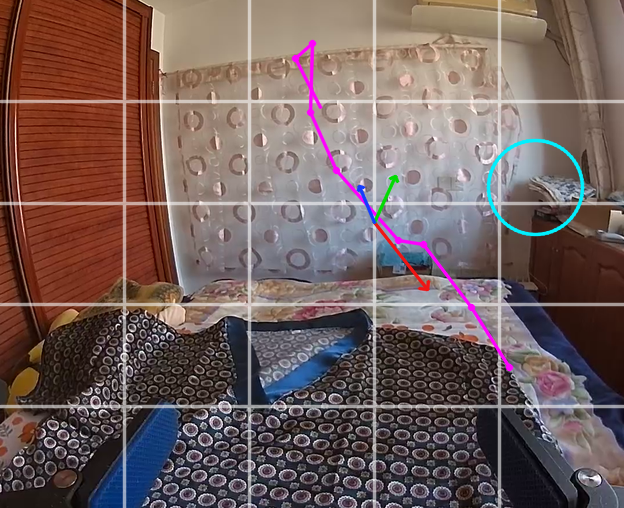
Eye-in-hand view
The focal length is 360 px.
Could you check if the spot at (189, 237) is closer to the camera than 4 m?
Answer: Yes
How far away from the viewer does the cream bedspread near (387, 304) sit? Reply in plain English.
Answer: Somewhere near 1.37 m.
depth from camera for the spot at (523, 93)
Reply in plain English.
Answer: Maybe 1.98 m.
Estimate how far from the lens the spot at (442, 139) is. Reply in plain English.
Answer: Approximately 2.16 m.
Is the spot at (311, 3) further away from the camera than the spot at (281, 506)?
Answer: Yes
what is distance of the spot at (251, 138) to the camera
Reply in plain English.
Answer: It's roughly 2.38 m from the lens.
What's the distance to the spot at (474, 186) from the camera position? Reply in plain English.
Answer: The depth is 2.15 m.
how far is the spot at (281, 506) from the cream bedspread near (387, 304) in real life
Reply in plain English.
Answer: Approximately 1.20 m.
